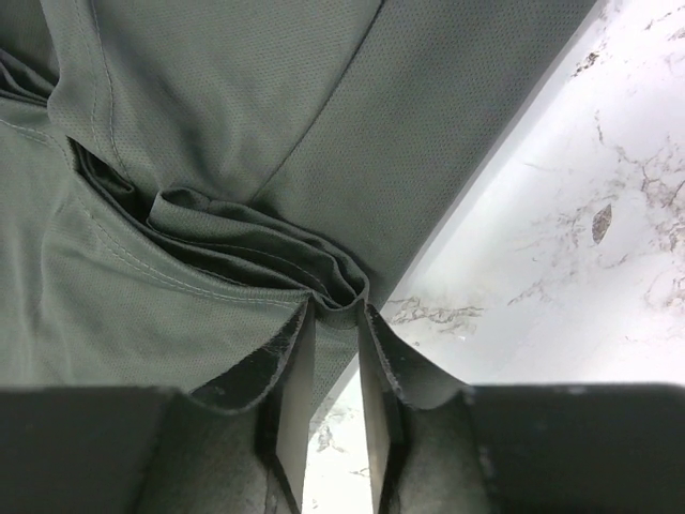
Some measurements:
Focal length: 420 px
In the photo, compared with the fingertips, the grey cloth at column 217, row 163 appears higher.
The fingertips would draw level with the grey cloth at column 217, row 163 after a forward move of 0.05m.
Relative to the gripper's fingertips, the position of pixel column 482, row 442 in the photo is lower.
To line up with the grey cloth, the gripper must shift left.
